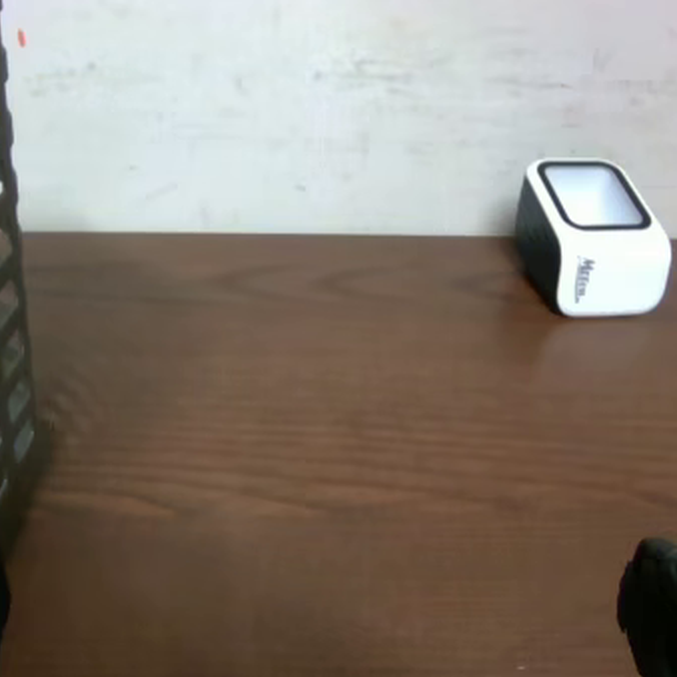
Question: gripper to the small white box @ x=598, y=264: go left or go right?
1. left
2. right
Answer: 2

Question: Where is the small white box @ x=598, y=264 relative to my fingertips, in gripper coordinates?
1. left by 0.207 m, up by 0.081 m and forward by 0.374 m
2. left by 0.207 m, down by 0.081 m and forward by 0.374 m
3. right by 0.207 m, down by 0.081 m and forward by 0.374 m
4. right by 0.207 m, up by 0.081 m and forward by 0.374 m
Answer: 3

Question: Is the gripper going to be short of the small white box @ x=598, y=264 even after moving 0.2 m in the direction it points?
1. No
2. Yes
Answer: 2

